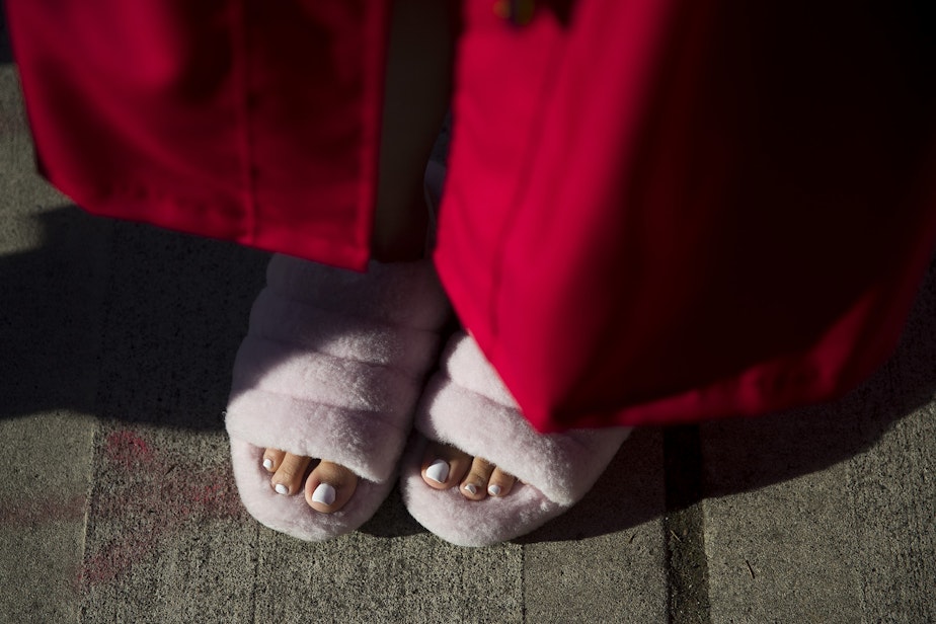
the pink fuzzy slipper at pixel [331, 381] - width	11.3 cm
estimated depth of the pink fuzzy slipper at pixel [331, 381]	76.7 cm
